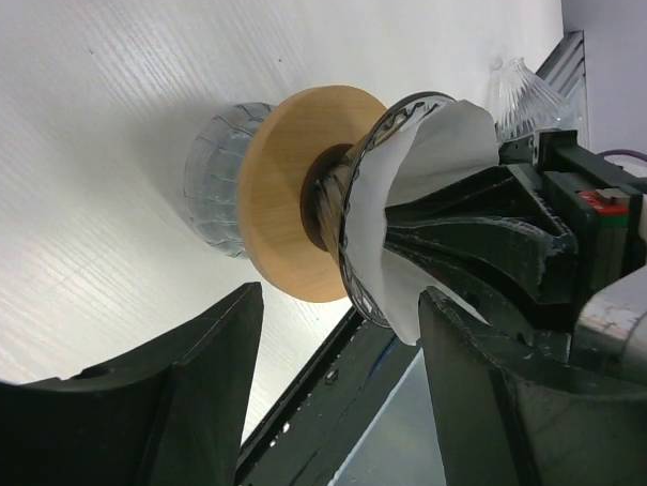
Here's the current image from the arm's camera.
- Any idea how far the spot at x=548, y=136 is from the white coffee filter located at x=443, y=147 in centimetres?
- 4.5 cm
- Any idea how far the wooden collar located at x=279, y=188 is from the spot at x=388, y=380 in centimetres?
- 36.0 cm
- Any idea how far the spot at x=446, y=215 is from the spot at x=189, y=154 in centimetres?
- 16.7 cm
